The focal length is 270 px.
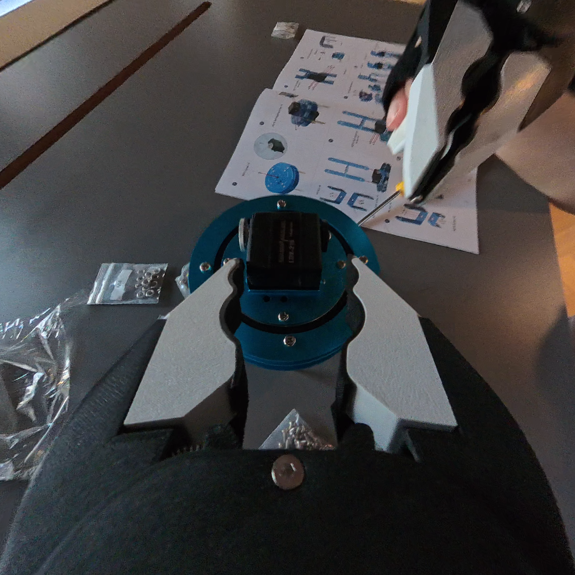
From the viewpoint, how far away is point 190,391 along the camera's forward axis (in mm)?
70

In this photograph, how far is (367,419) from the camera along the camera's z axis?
6.8cm

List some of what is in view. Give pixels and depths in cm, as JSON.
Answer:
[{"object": "thin screwdriver", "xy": [380, 207], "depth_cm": 28.4}, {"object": "black boxy motor", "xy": [282, 250], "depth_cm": 14.6}, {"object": "dark table", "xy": [131, 170], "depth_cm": 31.6}]

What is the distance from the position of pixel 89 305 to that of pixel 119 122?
0.260 m

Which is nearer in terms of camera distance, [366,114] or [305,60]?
[366,114]

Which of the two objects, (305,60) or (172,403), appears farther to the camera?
(305,60)

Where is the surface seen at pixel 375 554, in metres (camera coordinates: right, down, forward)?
(0.013, 0.040, 0.041)

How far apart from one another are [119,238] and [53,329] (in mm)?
97

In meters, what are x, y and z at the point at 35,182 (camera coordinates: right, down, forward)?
(-0.275, -0.116, 0.305)

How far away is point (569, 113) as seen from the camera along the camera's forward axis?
0.245 m

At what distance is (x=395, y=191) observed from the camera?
29.2cm

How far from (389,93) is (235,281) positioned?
16.5 cm

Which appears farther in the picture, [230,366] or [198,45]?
[198,45]

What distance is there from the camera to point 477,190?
0.306 m

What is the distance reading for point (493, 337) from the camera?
22.9 cm

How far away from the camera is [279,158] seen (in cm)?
32.1

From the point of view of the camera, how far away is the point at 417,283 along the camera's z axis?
9.92 inches

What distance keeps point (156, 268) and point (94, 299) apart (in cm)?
5.6
